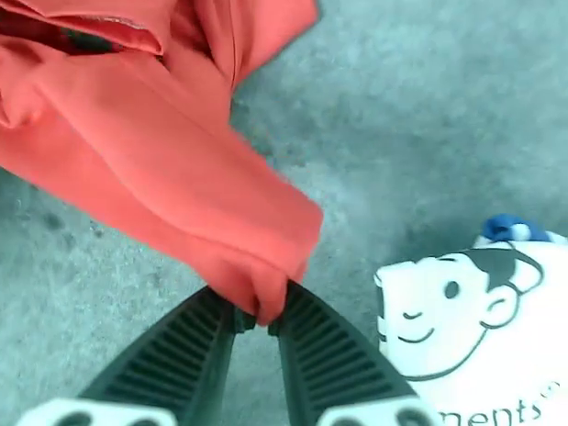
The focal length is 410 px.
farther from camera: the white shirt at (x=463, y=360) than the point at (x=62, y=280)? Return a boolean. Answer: False
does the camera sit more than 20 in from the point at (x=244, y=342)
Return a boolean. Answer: False
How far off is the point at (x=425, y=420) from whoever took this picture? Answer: Around 0.073 m
